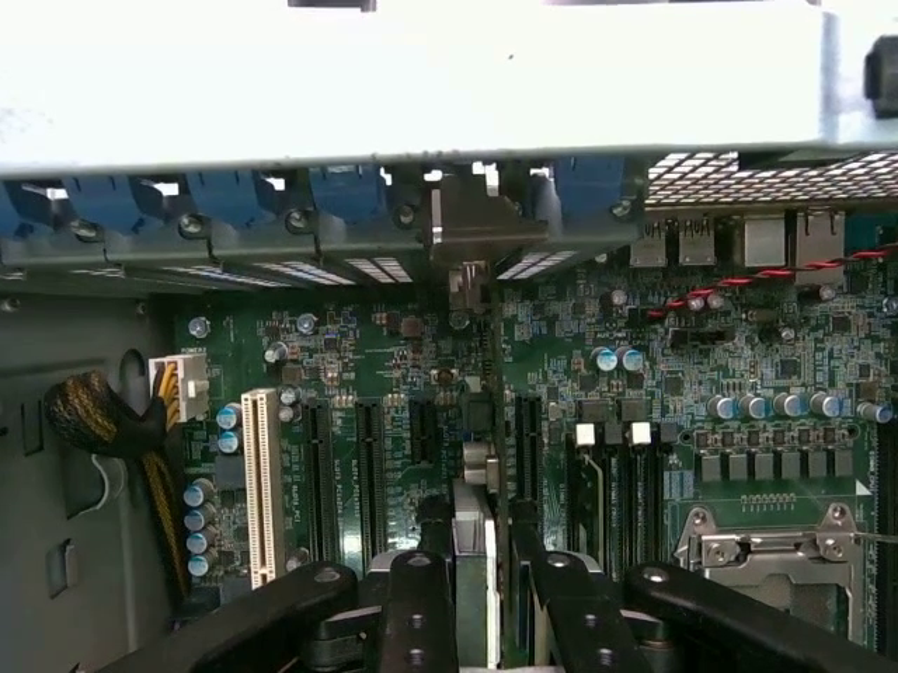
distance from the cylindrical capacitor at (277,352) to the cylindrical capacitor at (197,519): 7.1cm
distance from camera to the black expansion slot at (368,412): 21.1cm
